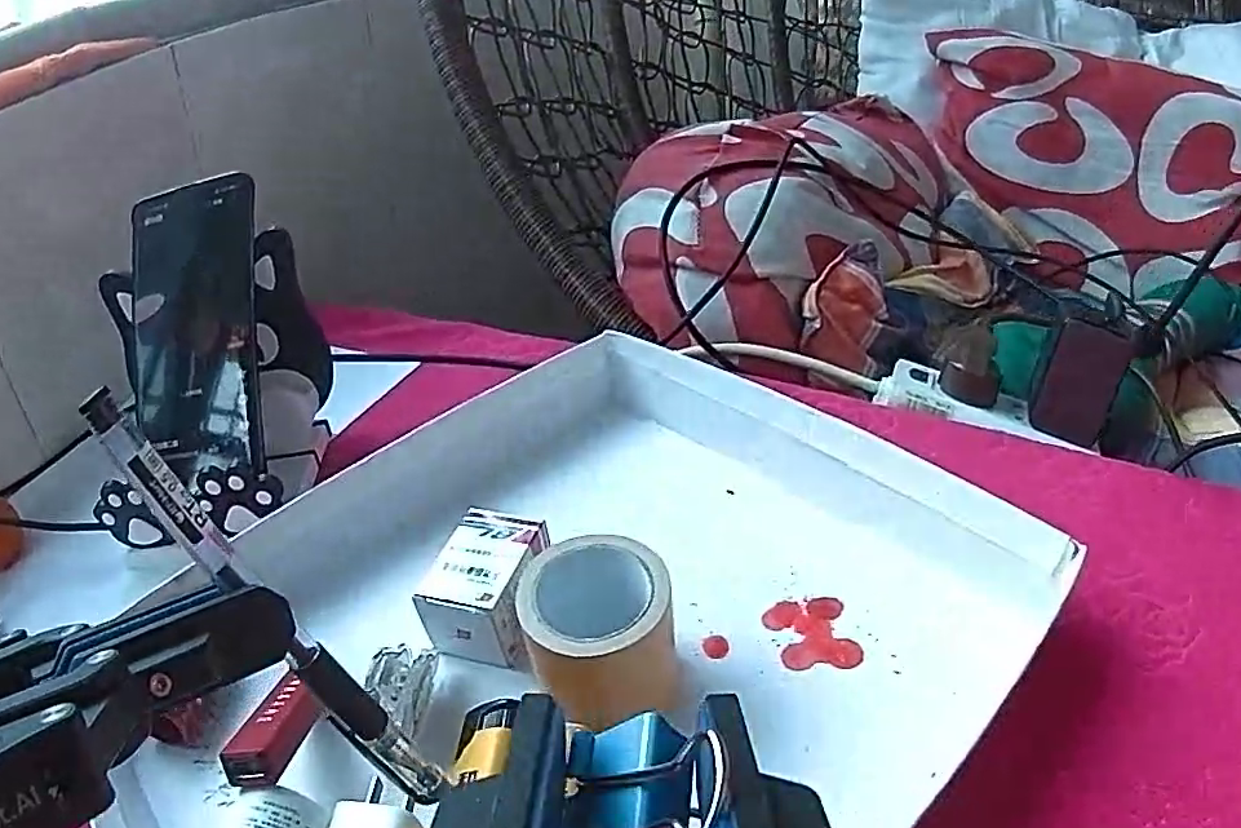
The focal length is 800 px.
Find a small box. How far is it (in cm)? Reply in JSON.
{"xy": [481, 585], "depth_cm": 27.0}
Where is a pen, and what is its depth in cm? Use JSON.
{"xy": [171, 495], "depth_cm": 15.9}
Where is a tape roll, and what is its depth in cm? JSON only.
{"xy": [595, 624], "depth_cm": 25.0}
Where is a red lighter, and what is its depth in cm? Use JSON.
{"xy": [267, 727], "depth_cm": 21.8}
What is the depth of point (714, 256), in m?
0.43
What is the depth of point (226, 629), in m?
0.16
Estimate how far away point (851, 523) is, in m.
0.32
